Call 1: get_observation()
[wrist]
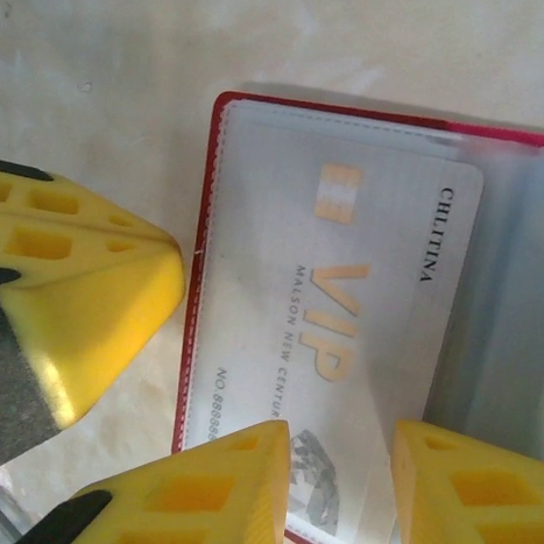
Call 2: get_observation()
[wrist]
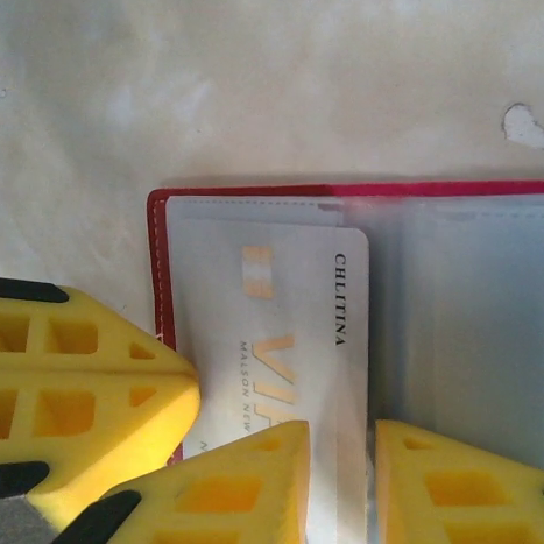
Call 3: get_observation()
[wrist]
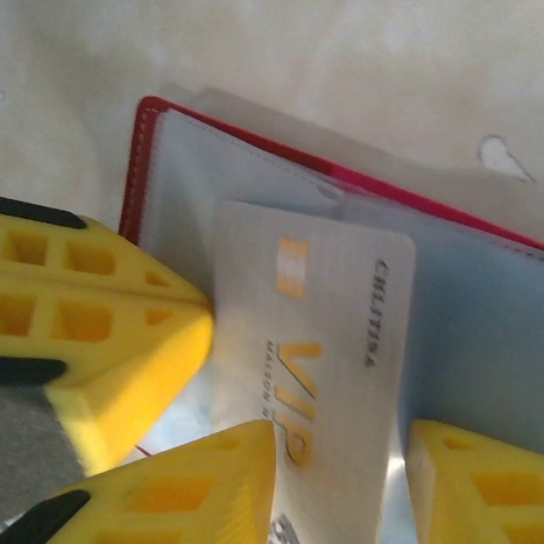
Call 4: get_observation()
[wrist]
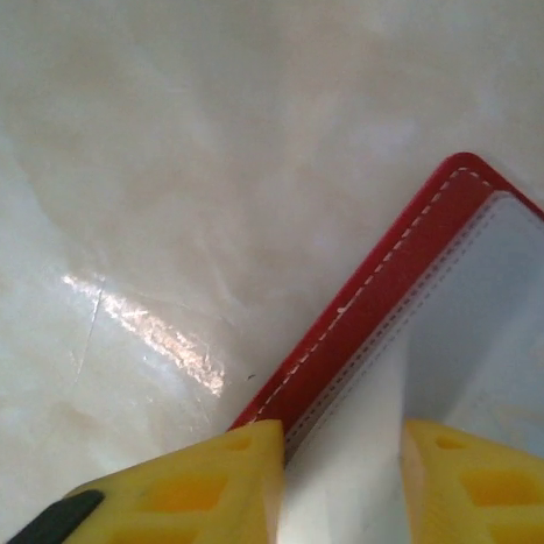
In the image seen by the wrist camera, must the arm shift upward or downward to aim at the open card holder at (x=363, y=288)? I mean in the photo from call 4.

up

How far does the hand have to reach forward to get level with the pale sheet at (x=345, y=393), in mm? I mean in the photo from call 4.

7

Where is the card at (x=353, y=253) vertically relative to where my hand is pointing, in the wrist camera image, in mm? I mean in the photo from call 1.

up: 32

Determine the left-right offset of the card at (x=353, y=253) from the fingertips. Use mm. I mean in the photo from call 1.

right: 2

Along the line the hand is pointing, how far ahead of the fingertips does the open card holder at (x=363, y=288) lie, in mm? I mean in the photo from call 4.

17

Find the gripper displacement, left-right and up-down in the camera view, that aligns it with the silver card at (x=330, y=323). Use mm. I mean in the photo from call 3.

left: 3, up: 27

